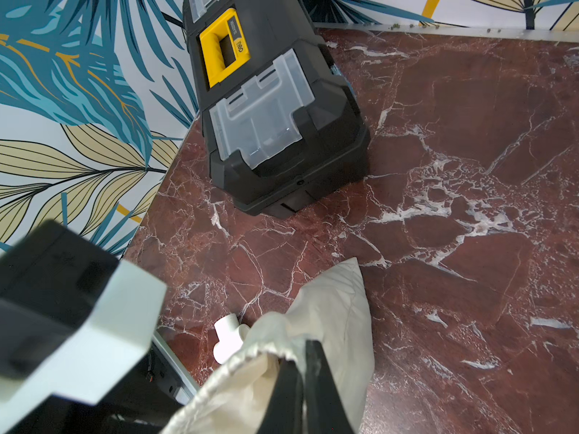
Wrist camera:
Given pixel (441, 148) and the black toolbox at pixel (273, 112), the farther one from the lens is pixel (441, 148).
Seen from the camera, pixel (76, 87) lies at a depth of 52 cm.
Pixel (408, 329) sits 32 cm from the camera.
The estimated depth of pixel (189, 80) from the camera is 68 cm.
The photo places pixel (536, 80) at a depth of 32 cm.
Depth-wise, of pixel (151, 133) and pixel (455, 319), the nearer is pixel (455, 319).
